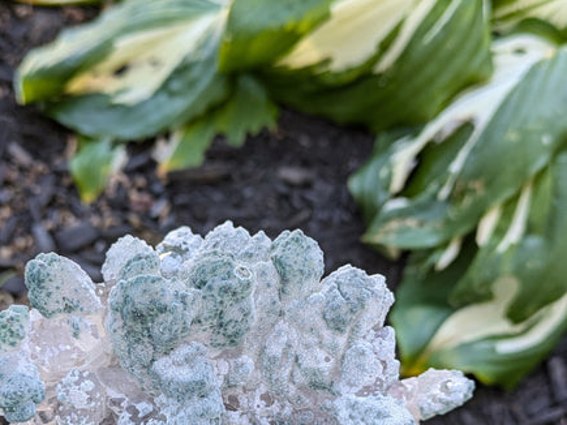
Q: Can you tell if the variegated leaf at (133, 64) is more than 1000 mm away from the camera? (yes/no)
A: no
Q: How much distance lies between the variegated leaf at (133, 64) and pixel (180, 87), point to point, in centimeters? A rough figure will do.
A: 2 cm
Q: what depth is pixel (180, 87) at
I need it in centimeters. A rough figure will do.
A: 57 cm
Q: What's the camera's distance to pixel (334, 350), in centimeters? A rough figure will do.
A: 37 cm
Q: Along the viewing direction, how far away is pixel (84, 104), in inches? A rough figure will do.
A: 23 in
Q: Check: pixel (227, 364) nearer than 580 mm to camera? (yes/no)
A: yes
